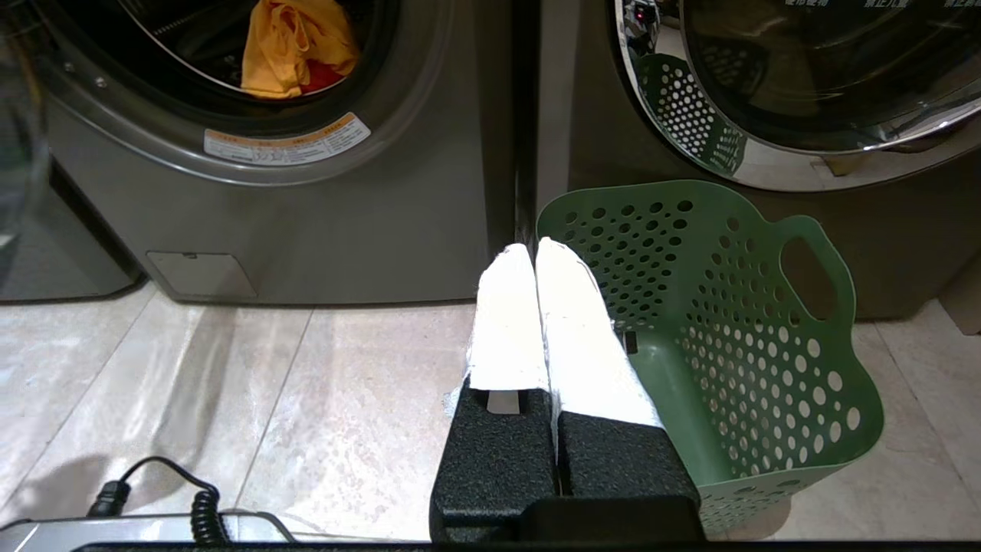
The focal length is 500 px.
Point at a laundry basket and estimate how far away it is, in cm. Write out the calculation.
Location: (757, 382)
Opposite edges: (654, 183), (821, 478)
Size in pixels = √((821 − 654)² + (478 − 183)²) = 339 px
Actual size ≈ 39.0 cm
Distance from the camera = focal length × actual size ÷ size in pixels = 500 × 39.0 ÷ 339 = 57.5 cm
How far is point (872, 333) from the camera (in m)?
0.884
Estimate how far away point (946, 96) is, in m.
0.547
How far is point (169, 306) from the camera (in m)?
1.002
